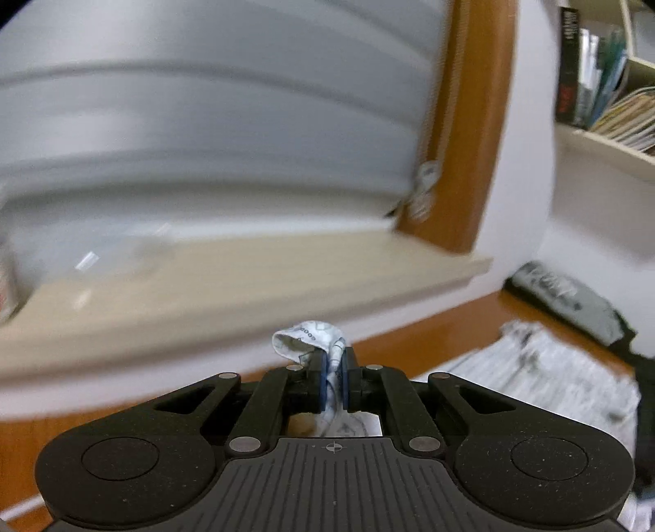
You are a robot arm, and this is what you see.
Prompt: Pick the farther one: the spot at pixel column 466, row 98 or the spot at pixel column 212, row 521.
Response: It's the spot at pixel column 466, row 98.

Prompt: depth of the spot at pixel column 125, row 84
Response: I'd say 0.171 m.

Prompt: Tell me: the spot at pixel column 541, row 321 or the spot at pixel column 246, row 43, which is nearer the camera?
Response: The spot at pixel column 246, row 43 is nearer.

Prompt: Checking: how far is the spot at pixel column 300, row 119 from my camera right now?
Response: Roughly 0.291 m.

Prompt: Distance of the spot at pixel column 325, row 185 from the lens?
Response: Close to 0.346 m.

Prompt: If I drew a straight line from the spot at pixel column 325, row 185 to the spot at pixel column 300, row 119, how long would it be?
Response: 0.085 m or so.

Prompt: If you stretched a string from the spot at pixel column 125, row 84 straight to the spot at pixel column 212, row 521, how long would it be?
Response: approx 0.285 m

